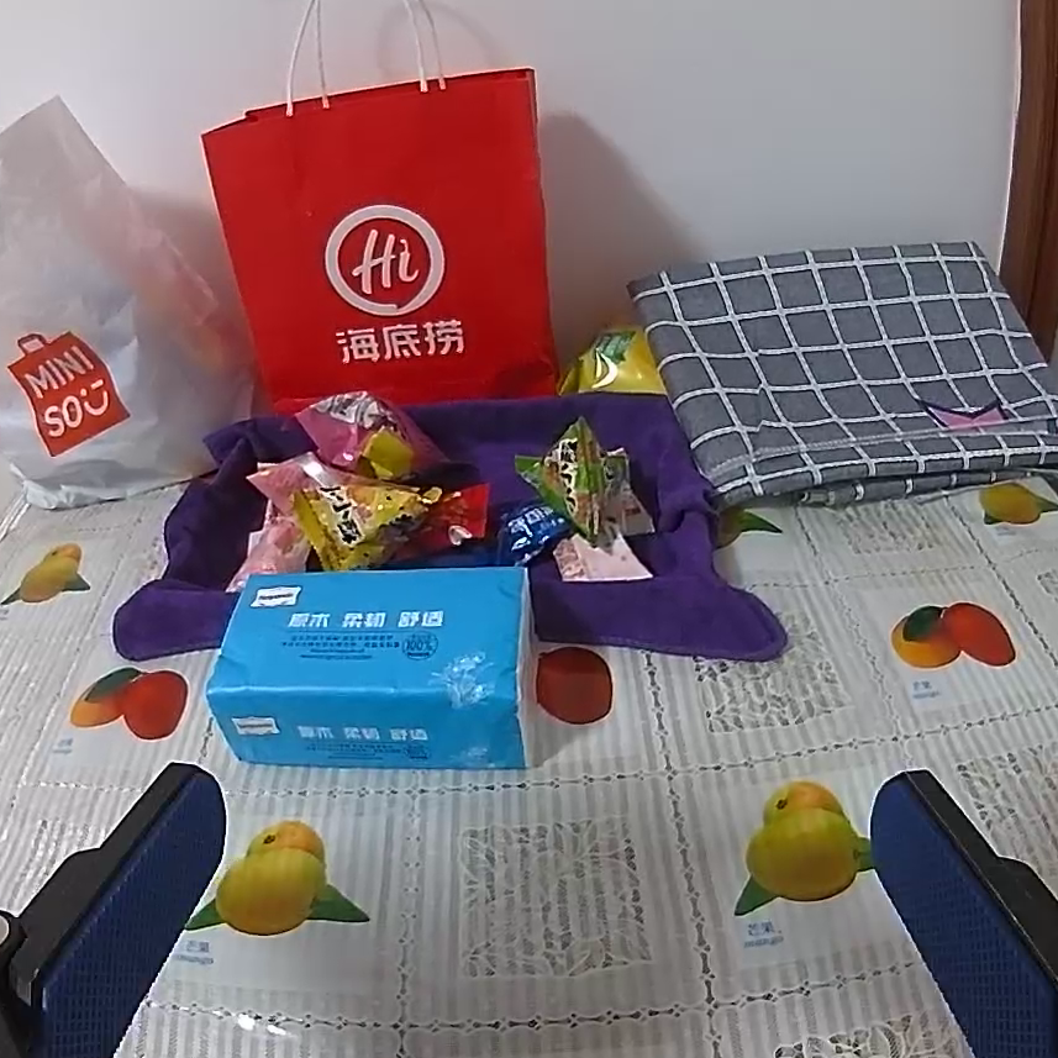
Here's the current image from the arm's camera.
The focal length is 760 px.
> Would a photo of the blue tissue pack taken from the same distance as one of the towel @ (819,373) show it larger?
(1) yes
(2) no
2
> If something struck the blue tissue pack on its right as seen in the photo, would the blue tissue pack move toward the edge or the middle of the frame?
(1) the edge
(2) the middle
1
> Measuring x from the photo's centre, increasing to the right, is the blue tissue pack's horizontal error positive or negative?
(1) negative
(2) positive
1
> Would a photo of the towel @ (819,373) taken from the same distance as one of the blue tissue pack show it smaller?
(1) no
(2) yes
1
